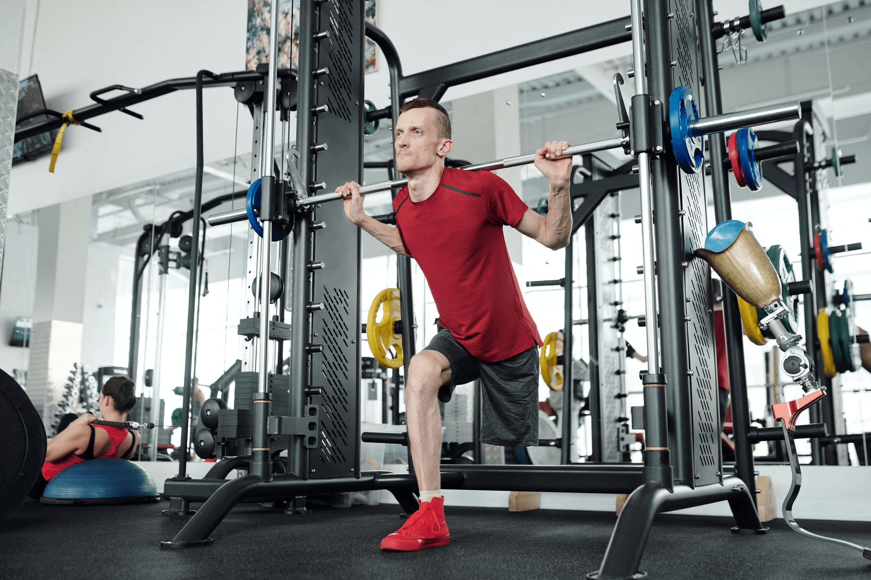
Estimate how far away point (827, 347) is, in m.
3.316
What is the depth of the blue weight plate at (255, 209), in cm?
239.6
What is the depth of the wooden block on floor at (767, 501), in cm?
275.2
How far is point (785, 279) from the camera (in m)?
2.523
